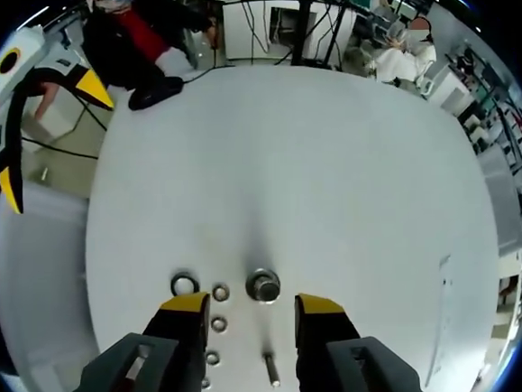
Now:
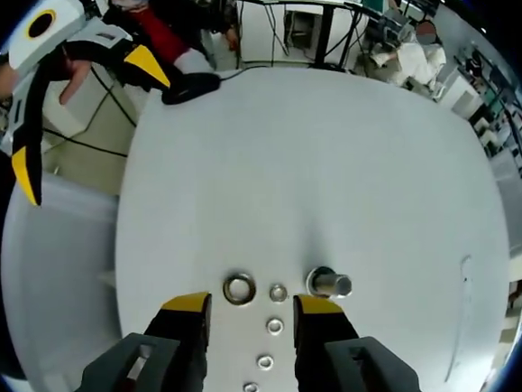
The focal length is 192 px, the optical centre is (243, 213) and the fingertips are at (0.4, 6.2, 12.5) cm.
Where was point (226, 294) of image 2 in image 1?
[173, 292]
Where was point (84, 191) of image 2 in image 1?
[58, 196]
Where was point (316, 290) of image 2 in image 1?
[253, 294]
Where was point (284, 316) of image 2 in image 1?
[228, 316]
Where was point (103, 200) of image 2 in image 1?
[75, 204]
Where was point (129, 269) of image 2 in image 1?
[100, 269]
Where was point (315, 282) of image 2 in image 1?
[254, 284]
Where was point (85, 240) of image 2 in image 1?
[60, 242]
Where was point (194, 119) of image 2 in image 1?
[156, 124]
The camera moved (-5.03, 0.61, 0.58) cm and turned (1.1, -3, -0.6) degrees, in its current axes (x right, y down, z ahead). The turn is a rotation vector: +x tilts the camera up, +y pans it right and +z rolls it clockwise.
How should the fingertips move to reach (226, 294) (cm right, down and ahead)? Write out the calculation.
In image 1: (173, 292)
Lens distortion: too large to triangulate
Depth ≈ 19.1 cm
Right of the camera ≈ -1.9 cm
Down from the camera ≈ 8.6 cm
From the fingertips = (right, down, depth) - fingertips = (-1.9, 8.6, 19.1) - (0.4, 6.2, 12.5) = (-2.3, 2.4, 6.6) cm
Between the fingers? no
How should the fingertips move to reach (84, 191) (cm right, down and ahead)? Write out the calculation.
In image 1: (58, 196)
Lens distortion: too large to triangulate
Depth ≈ 19.6 cm
Right of the camera ≈ -22.2 cm
Down from the camera ≈ -3.1 cm
From the fingertips = (right, down, depth) - fingertips = (-22.2, -3.1, 19.6) - (0.4, 6.2, 12.5) = (-22.6, -9.3, 7.1) cm
Between the fingers? no
